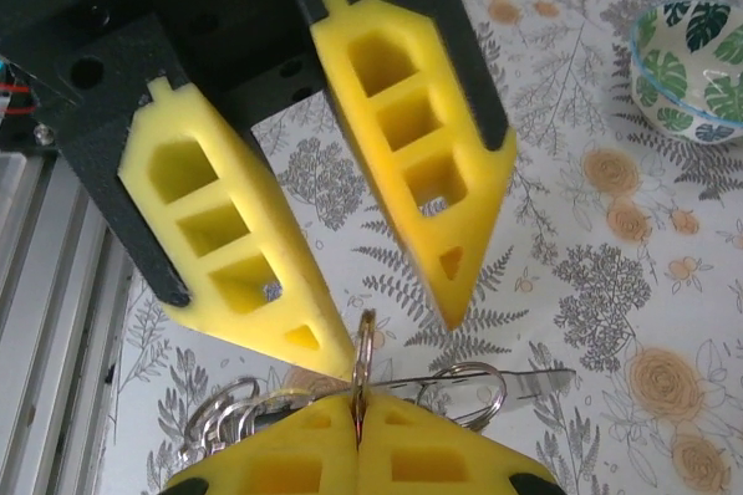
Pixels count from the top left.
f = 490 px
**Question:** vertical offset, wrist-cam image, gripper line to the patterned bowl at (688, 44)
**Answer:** Should be 5 cm up.

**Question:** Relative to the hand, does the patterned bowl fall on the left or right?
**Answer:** My answer: right.

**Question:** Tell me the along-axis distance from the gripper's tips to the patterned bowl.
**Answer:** 32 cm along the approach axis.

